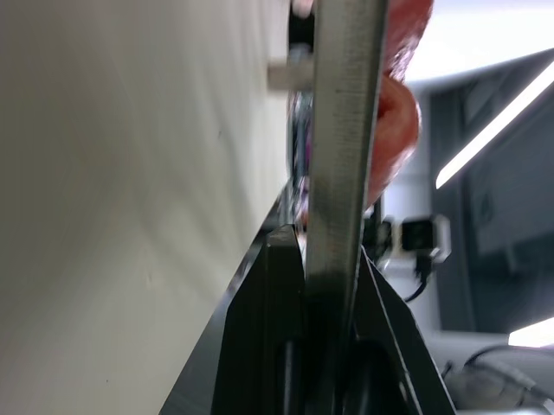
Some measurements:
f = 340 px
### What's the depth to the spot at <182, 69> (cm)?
Roughly 13.2 centimeters.

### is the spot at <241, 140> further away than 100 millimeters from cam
Yes

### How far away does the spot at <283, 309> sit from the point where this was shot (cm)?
Roughly 6.2 centimeters.

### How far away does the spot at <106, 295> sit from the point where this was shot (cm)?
It's about 9.7 centimeters away.

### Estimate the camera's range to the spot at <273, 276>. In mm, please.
69 millimeters.

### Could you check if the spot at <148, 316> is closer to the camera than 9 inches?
Yes

